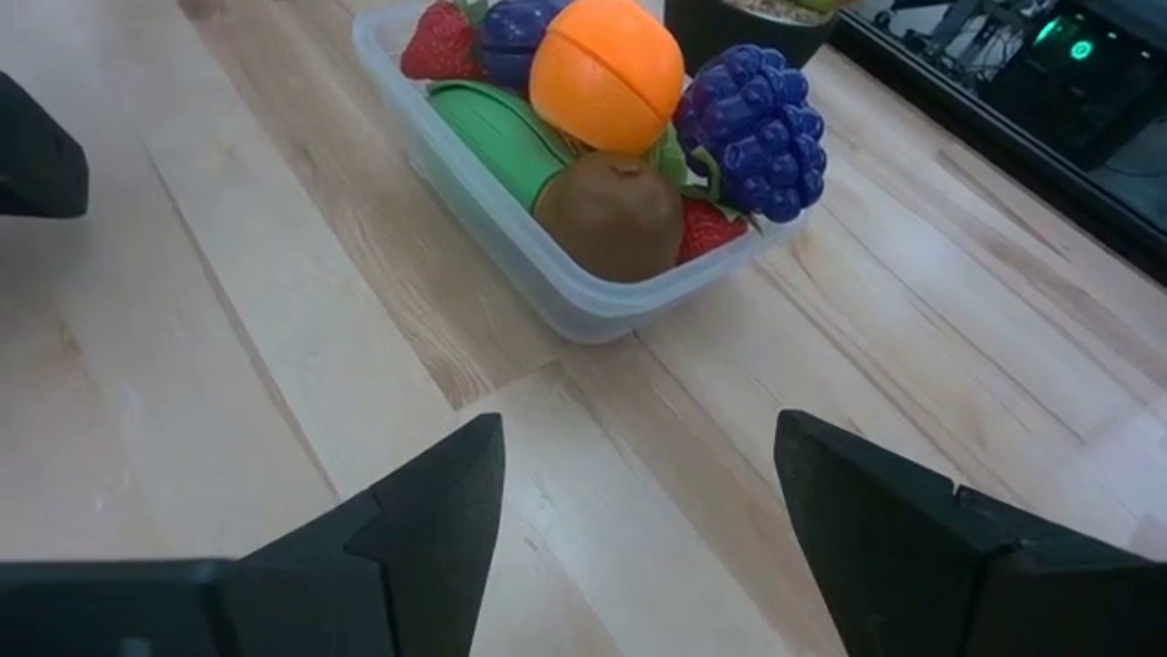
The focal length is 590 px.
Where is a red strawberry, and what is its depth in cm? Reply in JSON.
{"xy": [712, 229], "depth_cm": 20.9}
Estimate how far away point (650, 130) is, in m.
0.199
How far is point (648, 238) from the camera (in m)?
0.187
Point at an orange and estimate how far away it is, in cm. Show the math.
Location: (609, 66)
Edge pixels: (544, 40), (675, 105)
Apparent size = sqrt((675 - 544)^2 + (105 - 40)^2) = 146 px
True size: about 4.8 cm
Depth = focal length * true size / apparent size = 590 * 4.8 / 146 = 19.4 cm
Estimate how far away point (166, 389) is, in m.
0.183
